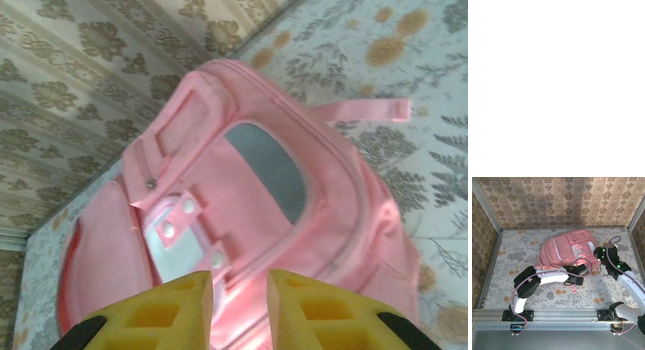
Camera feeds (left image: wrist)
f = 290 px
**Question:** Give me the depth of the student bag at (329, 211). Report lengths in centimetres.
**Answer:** The depth is 20.0 cm.

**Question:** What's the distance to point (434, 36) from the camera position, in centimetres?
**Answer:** I'd estimate 30.4 cm.

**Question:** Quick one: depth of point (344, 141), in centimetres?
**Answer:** Estimated at 22.3 cm.

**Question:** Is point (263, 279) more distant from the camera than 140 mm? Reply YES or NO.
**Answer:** YES

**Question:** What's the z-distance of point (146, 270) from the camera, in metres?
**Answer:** Maybe 0.263 m.

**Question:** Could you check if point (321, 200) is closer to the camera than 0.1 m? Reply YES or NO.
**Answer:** NO

